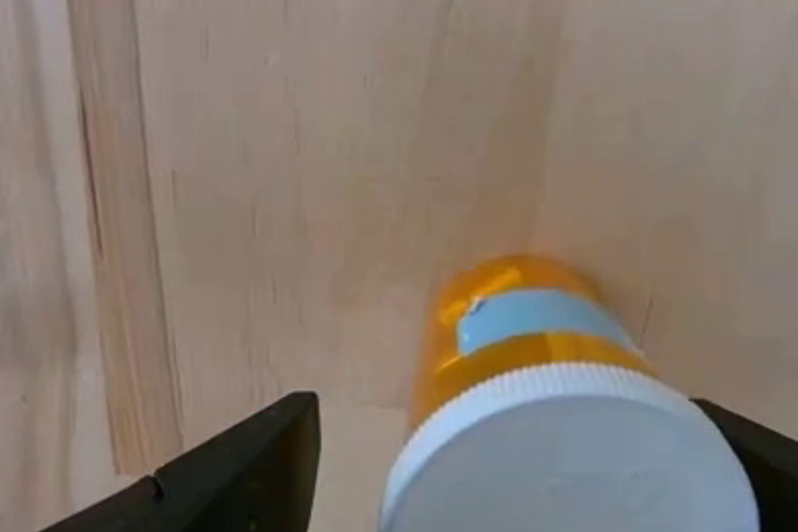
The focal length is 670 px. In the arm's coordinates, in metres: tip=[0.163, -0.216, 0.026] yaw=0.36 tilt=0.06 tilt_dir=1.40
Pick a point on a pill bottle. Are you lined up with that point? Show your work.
Pill bottle: pixel (555, 485)
Spot straight below the gripper: (507, 432)
Error right in the picture: about 0.000 m
Error up in the picture: about 0.013 m, after correcting for the viewing angle (in raw pixels, the point is below the landing spot)
Picture right, in the arm's axes = (cos(yaw), sin(yaw)) = (cos(0.36), sin(0.36)) = (0.936, 0.352)
Picture up, in the arm's axes = (-sin(yaw), cos(yaw)) = (-0.352, 0.936)
Move = error right * picture right + error up * picture up = 0.000 * (0.936, 0.352) + 0.013 * (-0.352, 0.936) = (-0.005, 0.012) m
Goal = tip + move = (0.163, -0.216) + (-0.005, 0.012) = (0.158, -0.204) m
Distance to move = sqrt((-0.005)^2 + 0.012^2) = 0.013 m
Lined up (within 0.02 m)? 0.013 < 0.02, so yes
